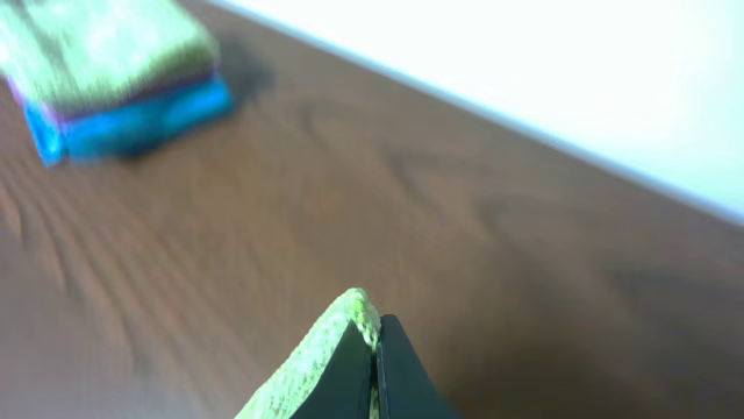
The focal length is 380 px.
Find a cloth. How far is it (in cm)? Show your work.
Position in the image: (122, 132)
Endpoints: (32, 135), (230, 108)
Apparent size = √((230 − 32)² + (135 − 108)²) = 200 px
True size ≈ 18.3 cm
Depth = focal length × true size ÷ apparent size = 380 × 18.3 ÷ 200 = 34.8 cm
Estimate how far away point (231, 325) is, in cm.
26.1
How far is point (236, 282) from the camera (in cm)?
27.9
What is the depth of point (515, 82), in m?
0.35
